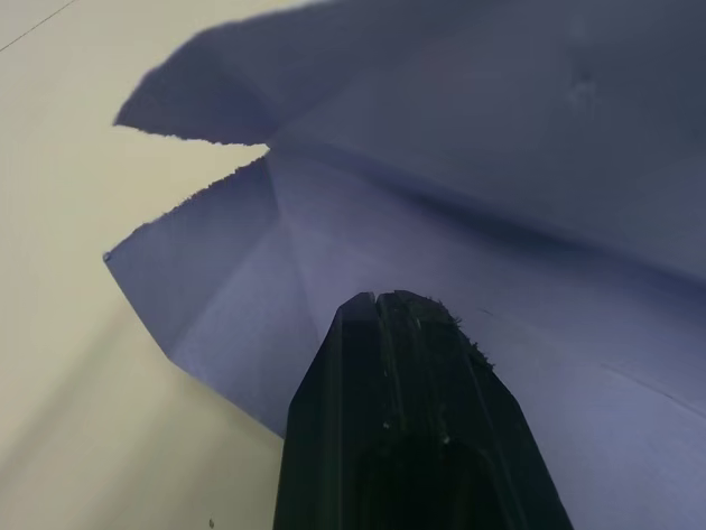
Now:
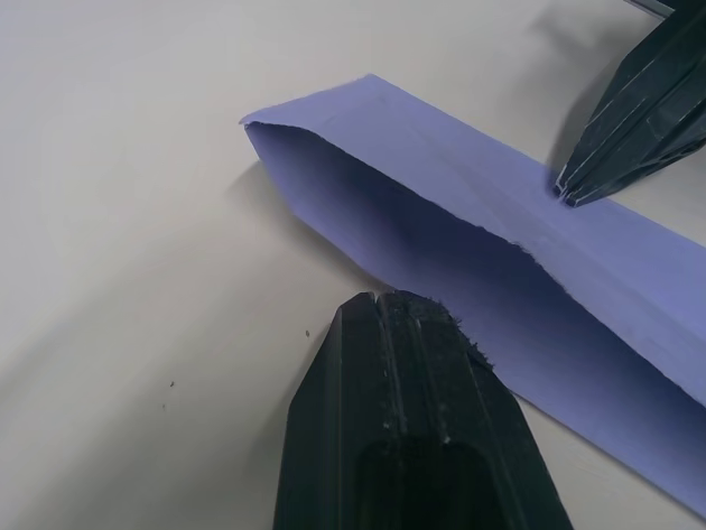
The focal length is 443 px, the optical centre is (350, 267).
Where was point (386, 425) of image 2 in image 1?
on the gripper
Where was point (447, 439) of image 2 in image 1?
on the gripper
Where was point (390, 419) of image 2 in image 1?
on the gripper
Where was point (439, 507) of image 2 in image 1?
on the gripper
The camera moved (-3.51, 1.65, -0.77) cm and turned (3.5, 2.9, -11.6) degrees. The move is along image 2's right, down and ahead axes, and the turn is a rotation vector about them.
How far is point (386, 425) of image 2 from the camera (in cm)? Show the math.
Same point in image 1: it moves with the camera, so can't triangulate
Depth by eye ≈ 5.7 cm
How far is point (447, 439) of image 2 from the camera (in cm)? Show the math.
Same point in image 1: it moves with the camera, so can't triangulate
Depth by eye ≈ 5.6 cm
